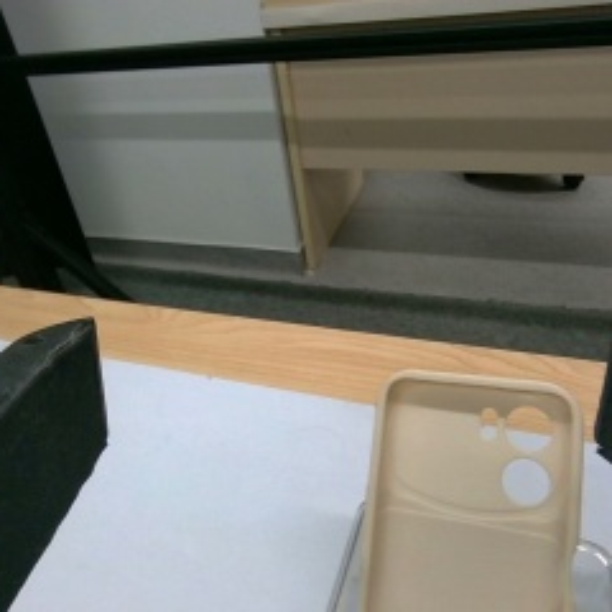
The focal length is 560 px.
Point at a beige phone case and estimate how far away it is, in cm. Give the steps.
Location: (470, 529)
Edge pixels: (368, 492), (580, 492)
Size in pixels = 580 - 368 = 212 px
Physical size ≈ 8.2 cm
Depth = focal length * physical size / size in pixels = 560 * 8.2 / 212 = 21.7 cm
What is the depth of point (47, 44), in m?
1.45
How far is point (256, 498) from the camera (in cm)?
33.2
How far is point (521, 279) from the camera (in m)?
1.50
